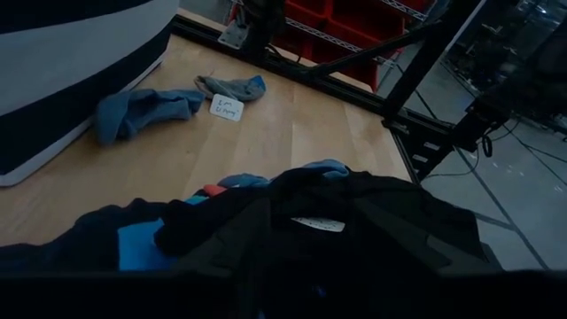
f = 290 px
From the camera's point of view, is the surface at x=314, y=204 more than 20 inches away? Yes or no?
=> No
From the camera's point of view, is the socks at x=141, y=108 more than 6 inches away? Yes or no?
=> Yes
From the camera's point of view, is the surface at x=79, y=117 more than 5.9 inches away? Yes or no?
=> Yes
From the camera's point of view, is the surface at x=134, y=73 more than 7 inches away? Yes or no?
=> Yes
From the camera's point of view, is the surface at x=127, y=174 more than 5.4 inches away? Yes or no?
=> Yes
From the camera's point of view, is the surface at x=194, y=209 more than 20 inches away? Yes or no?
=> No
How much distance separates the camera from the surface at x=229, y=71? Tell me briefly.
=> The depth at the surface at x=229, y=71 is 23.2 inches.
